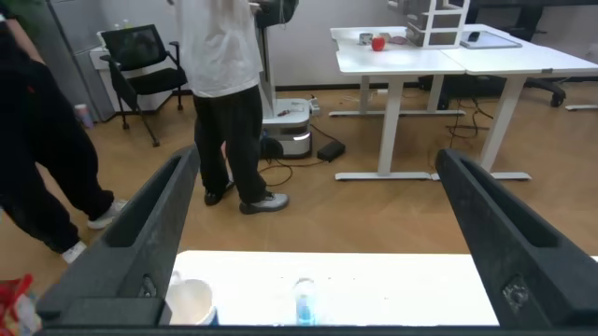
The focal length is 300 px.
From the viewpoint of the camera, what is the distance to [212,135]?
1.53 m

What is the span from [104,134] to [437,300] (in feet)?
9.47

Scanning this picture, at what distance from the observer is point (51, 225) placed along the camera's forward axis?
4.499 feet

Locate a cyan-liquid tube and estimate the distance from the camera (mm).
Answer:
[305, 301], 374 mm

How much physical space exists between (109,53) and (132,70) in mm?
228

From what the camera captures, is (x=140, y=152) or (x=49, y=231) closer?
(x=49, y=231)

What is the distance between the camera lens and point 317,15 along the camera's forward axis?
115.14 inches

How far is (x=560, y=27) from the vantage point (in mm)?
2866

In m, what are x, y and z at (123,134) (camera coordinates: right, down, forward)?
(-1.471, -0.278, 2.594)

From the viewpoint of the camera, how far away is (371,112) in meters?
2.69

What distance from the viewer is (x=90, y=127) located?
2.75 meters

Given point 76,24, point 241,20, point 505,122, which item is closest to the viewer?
point 241,20

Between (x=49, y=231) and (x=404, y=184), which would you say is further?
(x=404, y=184)

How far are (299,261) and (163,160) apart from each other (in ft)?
6.41

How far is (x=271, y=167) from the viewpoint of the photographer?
81.17 inches

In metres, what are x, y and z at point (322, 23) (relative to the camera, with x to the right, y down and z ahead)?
(0.285, -1.416, 2.971)

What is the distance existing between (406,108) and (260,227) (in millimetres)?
1908

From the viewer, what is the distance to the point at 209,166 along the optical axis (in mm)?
1634
